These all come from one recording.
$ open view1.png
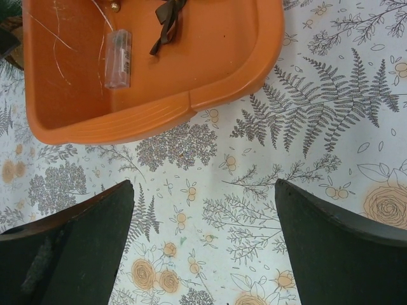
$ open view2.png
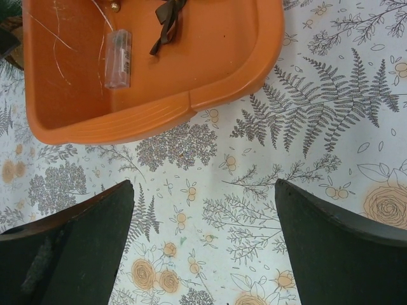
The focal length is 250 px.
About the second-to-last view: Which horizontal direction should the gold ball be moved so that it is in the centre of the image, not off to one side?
Right
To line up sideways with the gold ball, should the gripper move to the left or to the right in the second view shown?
Left
